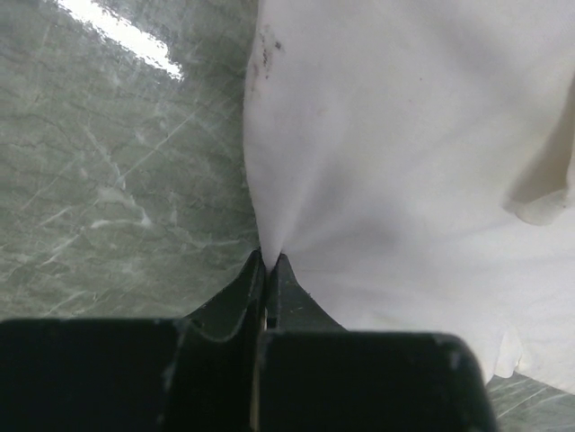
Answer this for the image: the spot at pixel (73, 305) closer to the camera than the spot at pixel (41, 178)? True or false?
False.
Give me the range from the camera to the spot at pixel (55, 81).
11.2 centimetres.
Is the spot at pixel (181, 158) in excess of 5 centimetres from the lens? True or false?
True.
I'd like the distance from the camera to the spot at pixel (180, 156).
13.1 centimetres.
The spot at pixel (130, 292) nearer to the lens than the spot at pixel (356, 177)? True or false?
False.
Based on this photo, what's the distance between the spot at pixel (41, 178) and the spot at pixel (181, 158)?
5.3 centimetres.
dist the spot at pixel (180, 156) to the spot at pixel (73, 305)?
10.0 centimetres.
